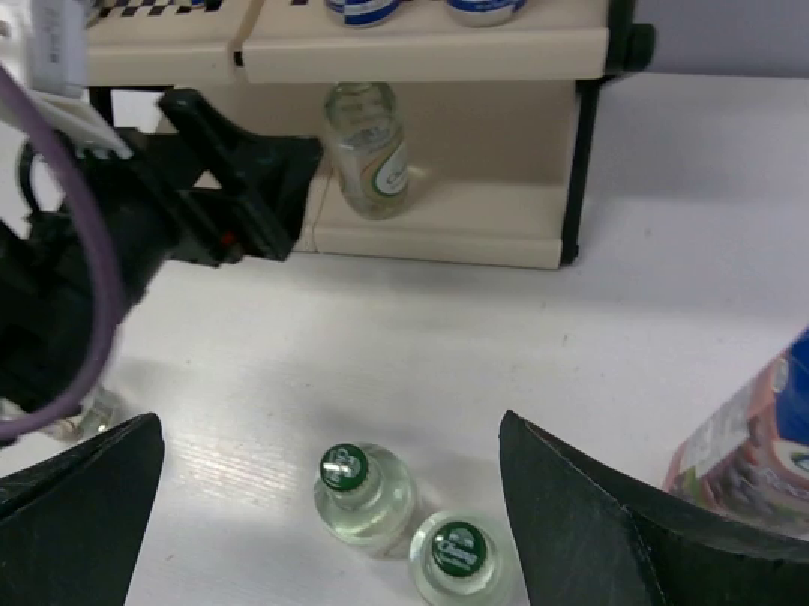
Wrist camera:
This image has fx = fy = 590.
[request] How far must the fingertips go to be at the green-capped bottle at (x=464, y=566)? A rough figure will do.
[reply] 0.17 m
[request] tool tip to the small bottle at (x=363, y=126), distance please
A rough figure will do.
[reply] 0.38 m
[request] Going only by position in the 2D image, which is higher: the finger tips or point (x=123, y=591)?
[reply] the finger tips
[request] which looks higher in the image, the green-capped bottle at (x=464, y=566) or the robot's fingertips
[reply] the robot's fingertips
